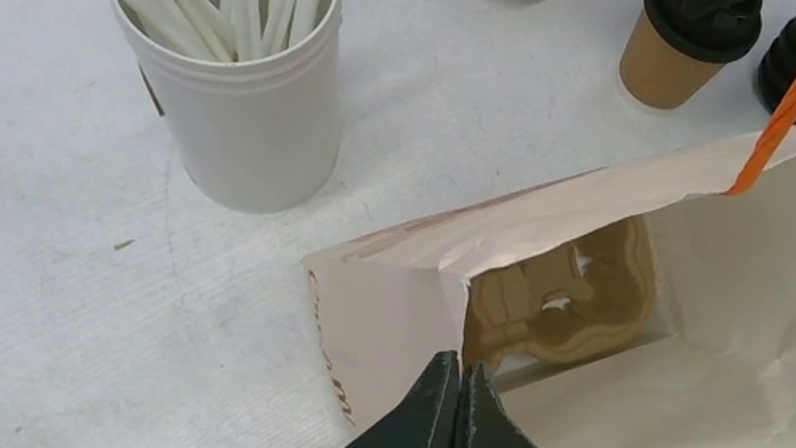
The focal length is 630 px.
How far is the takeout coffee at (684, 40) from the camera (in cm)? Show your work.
Physical size ~ 7.1 cm
Edge pixels: (640, 16), (725, 63)
Size in the image = sqrt((725 - 640)**2 + (63 - 16)**2) = 97 px
Depth = focal length * physical size / size in the image = 630 * 7.1 / 97 = 46.1 cm
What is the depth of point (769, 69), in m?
0.532
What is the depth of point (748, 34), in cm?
43.8
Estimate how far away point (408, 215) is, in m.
0.450
